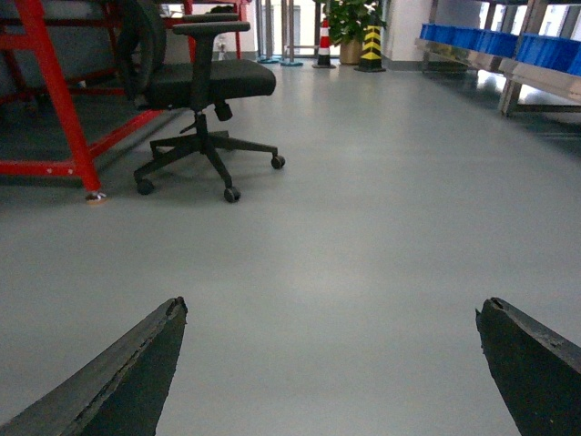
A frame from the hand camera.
depth of pixel (536, 377)
7.5 centimetres
Looking at this photo, what's the depth of pixel (202, 38)?
116.8 centimetres
Distance from camera: which is greater, pixel (534, 68) or pixel (168, 340)?
pixel (534, 68)
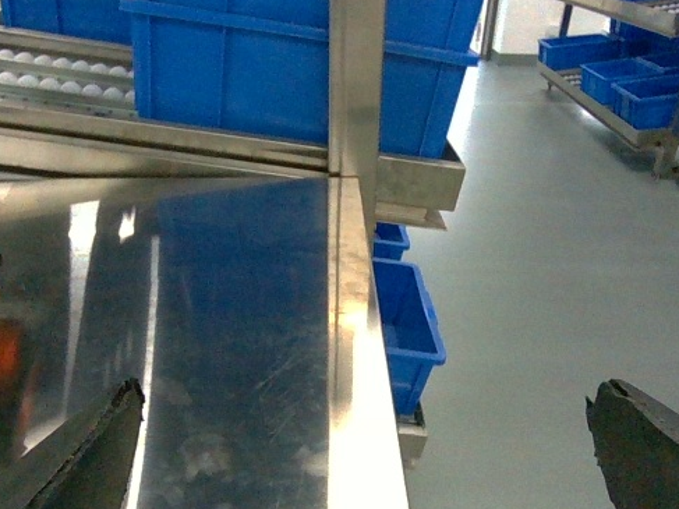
depth of pixel (300, 361)
42.5 centimetres
Looking at this photo, what's the depth of pixel (357, 23)?
65.5 centimetres
Distance from camera: which is greater, pixel (350, 472) or pixel (99, 154)?
pixel (99, 154)
